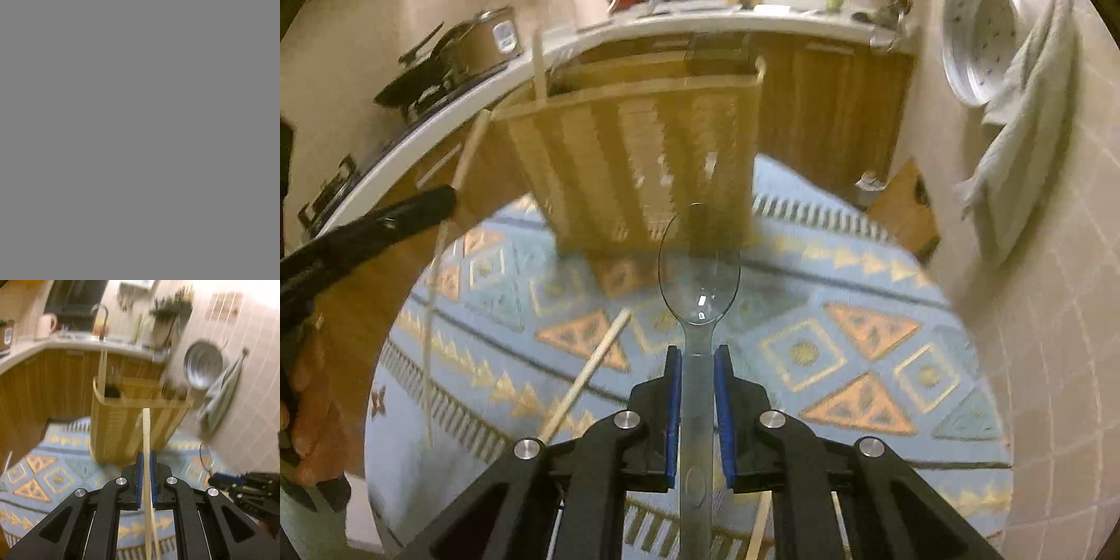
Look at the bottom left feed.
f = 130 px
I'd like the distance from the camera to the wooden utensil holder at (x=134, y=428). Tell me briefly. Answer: It's about 21.2 centimetres away.
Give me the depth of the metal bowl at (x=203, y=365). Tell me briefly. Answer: I'd estimate 65.0 centimetres.
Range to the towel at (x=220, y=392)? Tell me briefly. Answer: It's about 46.6 centimetres away.
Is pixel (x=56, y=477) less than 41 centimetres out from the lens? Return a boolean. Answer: True
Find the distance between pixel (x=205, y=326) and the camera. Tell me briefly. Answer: About 59.8 centimetres.
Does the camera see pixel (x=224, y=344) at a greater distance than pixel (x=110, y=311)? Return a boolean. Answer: False
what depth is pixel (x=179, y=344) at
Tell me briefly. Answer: 86.9 centimetres or so.
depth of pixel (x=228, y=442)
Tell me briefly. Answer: Maybe 50.1 centimetres.
